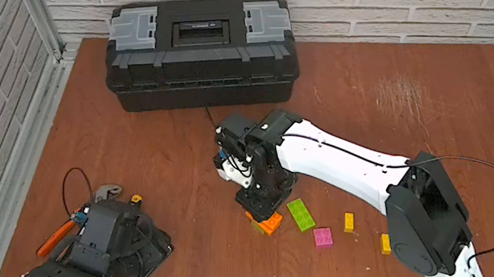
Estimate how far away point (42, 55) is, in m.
1.222
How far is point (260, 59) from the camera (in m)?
0.986
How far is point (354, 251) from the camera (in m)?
0.901
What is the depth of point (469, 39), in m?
1.256
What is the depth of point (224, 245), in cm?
90.2
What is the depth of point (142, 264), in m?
0.693
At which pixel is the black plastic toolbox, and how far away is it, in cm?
(195, 55), 97.9 cm
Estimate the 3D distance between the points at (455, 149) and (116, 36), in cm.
77.8
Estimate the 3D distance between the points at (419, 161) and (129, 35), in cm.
66.8
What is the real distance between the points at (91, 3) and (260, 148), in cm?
70.7
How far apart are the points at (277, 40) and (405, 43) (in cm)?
44.2
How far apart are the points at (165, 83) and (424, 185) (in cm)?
59.2
